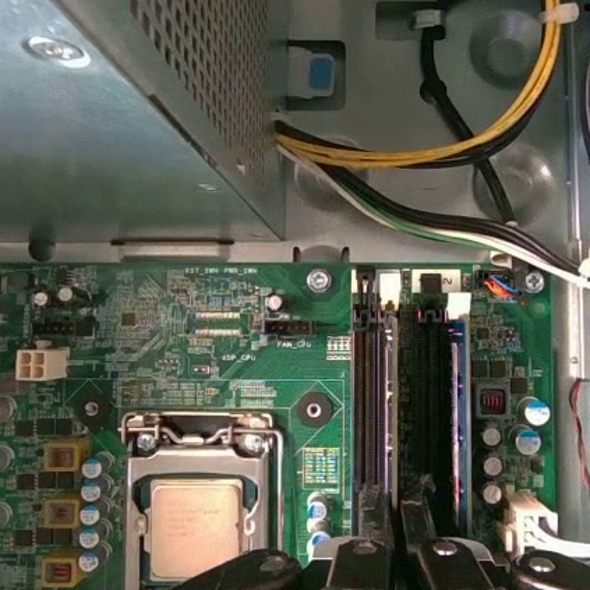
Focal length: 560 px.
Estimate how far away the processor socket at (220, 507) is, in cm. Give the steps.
Physical size ~ 5.1 cm
Edge pixels: (124, 509), (282, 507)
Apparent size = sqrt((282 - 124)**2 + (509 - 507)**2) = 158 px
Depth = focal length * physical size / apparent size = 560 * 5.1 / 158 = 18.1 cm
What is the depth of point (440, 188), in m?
0.20
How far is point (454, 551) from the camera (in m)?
0.10
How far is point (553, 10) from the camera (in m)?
0.14
